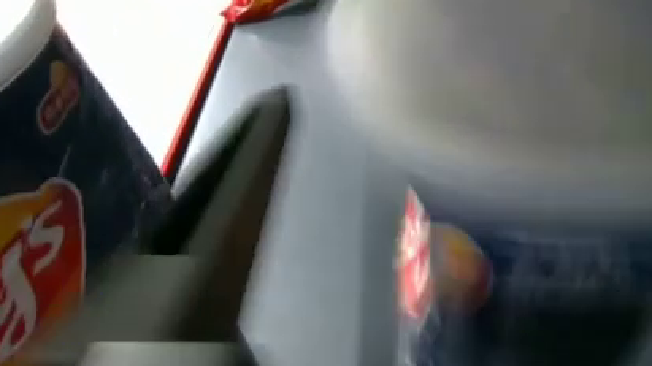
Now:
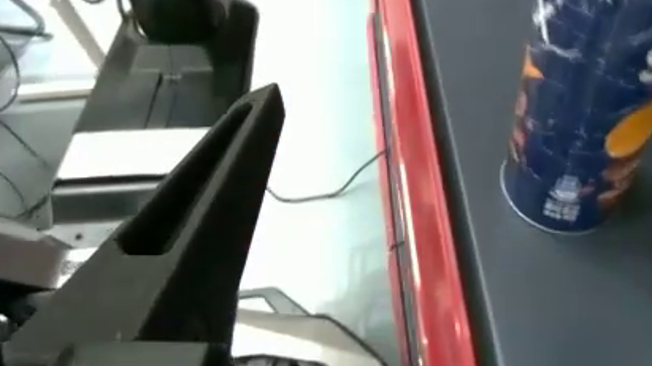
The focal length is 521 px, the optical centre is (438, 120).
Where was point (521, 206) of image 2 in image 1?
out of view
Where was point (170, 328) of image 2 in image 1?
on the gripper
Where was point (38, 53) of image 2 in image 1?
hidden
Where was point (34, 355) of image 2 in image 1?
on the gripper
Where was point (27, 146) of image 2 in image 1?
out of view
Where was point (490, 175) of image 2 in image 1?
out of view
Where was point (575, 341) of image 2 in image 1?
out of view
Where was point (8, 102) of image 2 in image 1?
out of view
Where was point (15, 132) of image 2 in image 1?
out of view
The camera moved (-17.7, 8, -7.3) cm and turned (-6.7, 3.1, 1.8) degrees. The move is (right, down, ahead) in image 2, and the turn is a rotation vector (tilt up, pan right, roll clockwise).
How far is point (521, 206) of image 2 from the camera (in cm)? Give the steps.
Same point in image 1: out of view, so can't triangulate
Depth ≈ 28.5 cm
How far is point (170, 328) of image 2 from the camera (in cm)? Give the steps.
Same point in image 1: it moves with the camera, so can't triangulate
Depth ≈ 7.2 cm
